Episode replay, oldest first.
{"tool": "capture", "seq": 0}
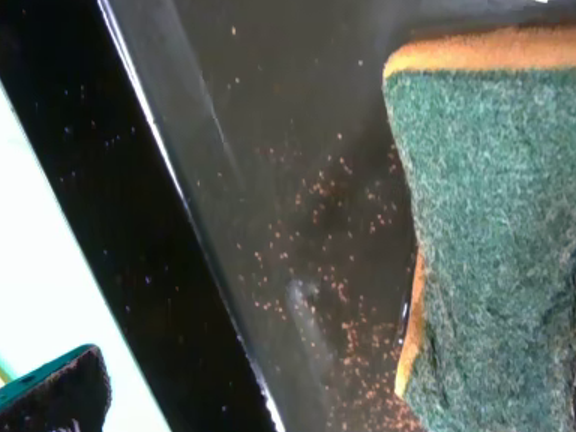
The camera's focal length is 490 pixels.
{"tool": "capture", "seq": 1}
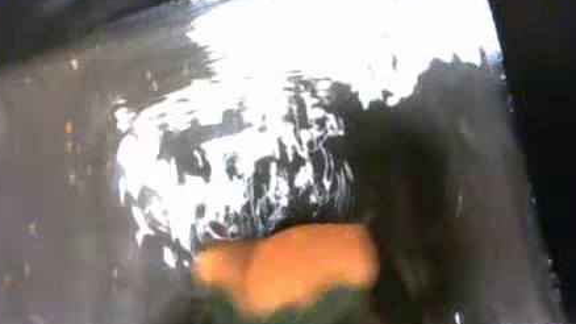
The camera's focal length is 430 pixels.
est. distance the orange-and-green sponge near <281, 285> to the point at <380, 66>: 5.5 cm.
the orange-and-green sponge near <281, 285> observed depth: 8.6 cm.
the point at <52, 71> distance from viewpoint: 11.1 cm.
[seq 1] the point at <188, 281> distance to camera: 11.1 cm.
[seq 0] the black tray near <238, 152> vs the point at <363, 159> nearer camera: The point at <363, 159>.
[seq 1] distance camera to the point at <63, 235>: 11.4 cm.
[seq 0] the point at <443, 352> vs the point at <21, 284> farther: The point at <21, 284>.
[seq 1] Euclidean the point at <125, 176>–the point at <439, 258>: 8.2 cm.
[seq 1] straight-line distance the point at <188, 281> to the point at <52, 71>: 6.7 cm.
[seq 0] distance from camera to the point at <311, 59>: 12.7 cm.
